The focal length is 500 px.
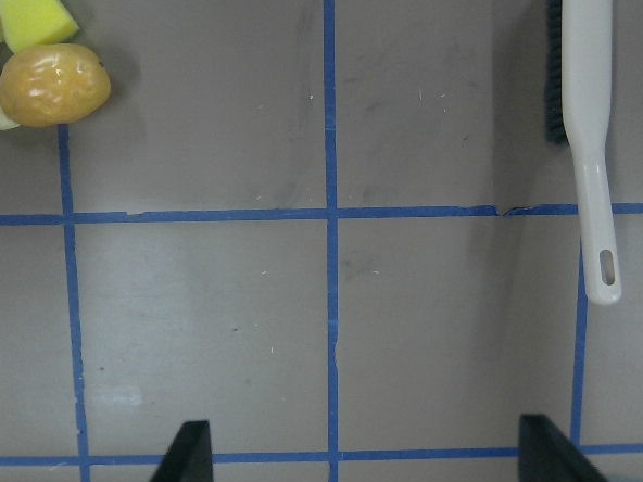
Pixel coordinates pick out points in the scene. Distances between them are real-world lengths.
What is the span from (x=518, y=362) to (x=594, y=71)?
0.27 meters

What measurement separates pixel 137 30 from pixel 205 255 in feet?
0.69

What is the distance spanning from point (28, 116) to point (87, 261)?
0.444 feet

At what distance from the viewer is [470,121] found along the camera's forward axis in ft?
1.51

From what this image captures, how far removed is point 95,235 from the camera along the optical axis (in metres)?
0.47

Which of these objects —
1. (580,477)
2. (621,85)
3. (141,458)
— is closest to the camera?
(580,477)

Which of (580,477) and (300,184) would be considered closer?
(580,477)

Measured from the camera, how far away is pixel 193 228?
47.0 cm

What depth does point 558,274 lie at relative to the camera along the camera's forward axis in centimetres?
47.6

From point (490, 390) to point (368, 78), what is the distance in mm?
317

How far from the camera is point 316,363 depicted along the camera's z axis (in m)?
0.48

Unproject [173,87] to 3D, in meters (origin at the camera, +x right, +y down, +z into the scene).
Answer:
(-0.134, -0.139, 0.458)

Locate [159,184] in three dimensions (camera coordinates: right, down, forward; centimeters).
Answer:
(-15.0, -5.3, 46.6)

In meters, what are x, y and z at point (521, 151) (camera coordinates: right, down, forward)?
(0.184, -0.083, 0.464)

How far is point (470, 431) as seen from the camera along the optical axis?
49.0 centimetres

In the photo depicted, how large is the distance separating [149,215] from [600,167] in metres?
0.39

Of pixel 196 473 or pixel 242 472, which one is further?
pixel 242 472

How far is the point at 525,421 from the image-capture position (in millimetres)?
141

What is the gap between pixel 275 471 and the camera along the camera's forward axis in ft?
1.62

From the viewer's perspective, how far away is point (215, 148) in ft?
1.52

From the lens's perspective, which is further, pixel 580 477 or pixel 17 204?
pixel 17 204

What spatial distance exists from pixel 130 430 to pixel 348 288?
0.25 meters

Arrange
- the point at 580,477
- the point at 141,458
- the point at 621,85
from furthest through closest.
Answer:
the point at 141,458
the point at 621,85
the point at 580,477
